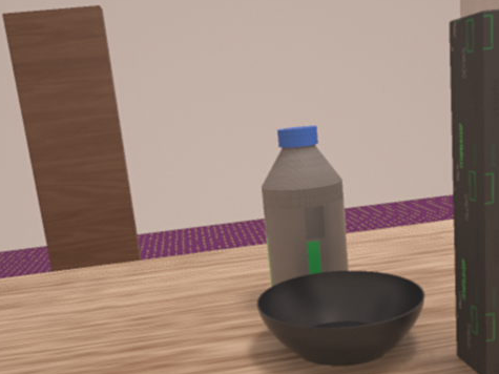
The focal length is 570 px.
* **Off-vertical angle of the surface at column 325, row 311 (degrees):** 41
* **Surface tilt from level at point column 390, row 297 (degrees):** 59
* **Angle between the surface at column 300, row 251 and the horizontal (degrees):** 90
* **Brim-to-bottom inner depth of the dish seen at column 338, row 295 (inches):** 1.2
